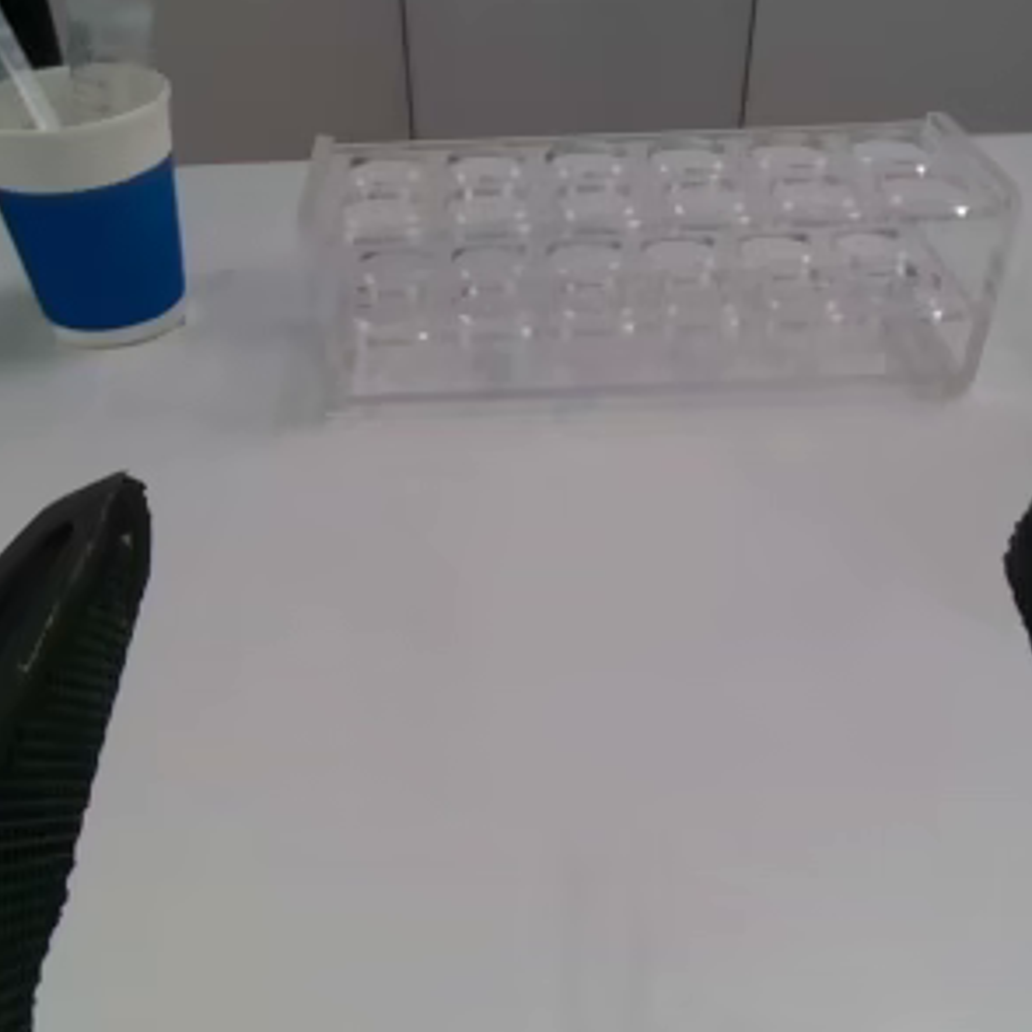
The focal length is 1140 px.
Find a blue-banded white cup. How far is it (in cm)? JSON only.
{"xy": [78, 176], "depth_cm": 40.6}
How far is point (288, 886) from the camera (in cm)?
26.6
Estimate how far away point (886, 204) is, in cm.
37.8
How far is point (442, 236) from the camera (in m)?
0.375
